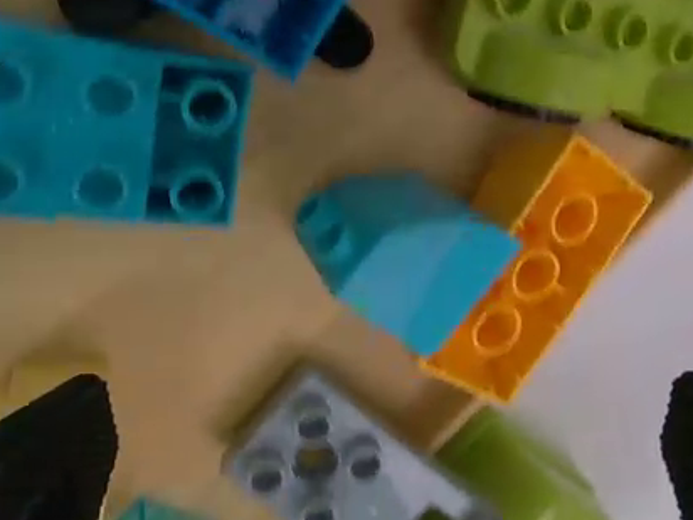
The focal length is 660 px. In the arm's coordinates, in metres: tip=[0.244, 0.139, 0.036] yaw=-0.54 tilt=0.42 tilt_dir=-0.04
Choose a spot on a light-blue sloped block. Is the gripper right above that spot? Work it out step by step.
Light-blue sloped block: pixel (412, 254)
Spot straight below the gripper: (312, 280)
Gap right in the picture ≈ 0.020 m
Gap up in the picture ≈ 0.006 m
Picture right, in the arm's axes = (cos(yaw), sin(yaw)) = (cos(-0.54), sin(-0.54)) = (0.858, -0.514)
Picture up, in the arm's axes = (-sin(yaw), cos(yaw)) = (0.514, 0.858)
Move = gap right · picture right + gap up · picture up = 0.020 · (0.858, -0.514) + 0.006 · (0.514, 0.858) = (0.020, -0.005) m
New position = tip + move = (0.244, 0.139) + (0.020, -0.005) = (0.264, 0.134) m
Distance to move = √(0.020² + (-0.005)²) = 0.021 m
Lined up (within 0.02 m)? 0.021 ≥ 0.02, so no
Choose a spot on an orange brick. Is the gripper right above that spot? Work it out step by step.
Orange brick: pixel (564, 248)
Spot straight below the gripper: (312, 280)
Gap right in the picture ≈ 0.065 m
Gap up in the picture ≈ -0.004 m
Picture right, in the arm's axes = (cos(yaw), sin(yaw)) = (cos(-0.54), sin(-0.54)) = (0.858, -0.514)
Picture up, in the arm's axes = (-sin(yaw), cos(yaw)) = (0.514, 0.858)
Move = gap right · picture right + gap up · picture up = 0.065 · (0.858, -0.514) + (-0.004) · (0.514, 0.858) = (0.054, -0.037) m
New position = tip + move = (0.244, 0.139) + (0.054, -0.037) = (0.298, 0.102) m
Distance to move = √(0.054² + (-0.037)²) = 0.065 m
Lined up (within 0.02 m)? 0.065 ≥ 0.02, so no
